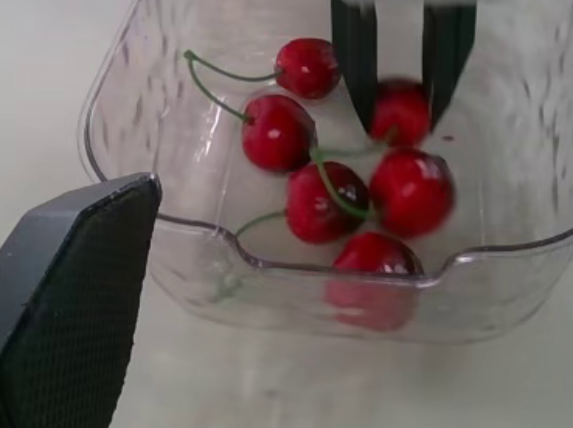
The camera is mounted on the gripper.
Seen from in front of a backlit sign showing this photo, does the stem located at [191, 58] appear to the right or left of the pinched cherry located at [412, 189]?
Left.
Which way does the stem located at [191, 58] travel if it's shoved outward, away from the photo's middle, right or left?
Left.
